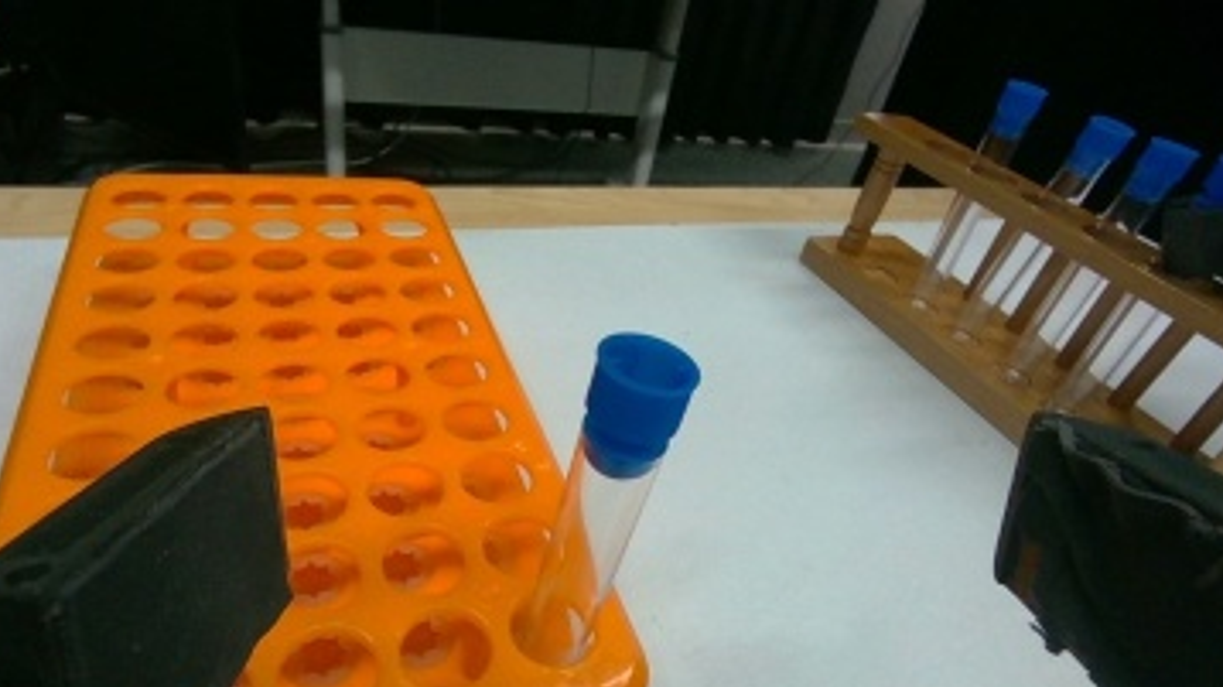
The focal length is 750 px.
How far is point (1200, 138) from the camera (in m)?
0.984
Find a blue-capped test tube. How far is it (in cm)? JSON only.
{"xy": [647, 374], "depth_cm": 11.6}
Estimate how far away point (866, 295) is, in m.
0.390
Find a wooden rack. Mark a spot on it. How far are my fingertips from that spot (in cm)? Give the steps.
Where the fingertips would meet: pixel (633, 461), depth ≈ 11.4 cm
Wooden rack: pixel (869, 264), depth ≈ 40.6 cm
Ahead = object depth − fingertip depth = 40.6 − 11.4 = 29.2 cm
Right of the fingertips ≈ 15.4 cm
Down from the fingertips ≈ -8.8 cm
Total distance = √(ahead² + right² + down²) = √(29.2² + 15.4² + (-8.8)²) = 34.2 cm
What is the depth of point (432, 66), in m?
1.598
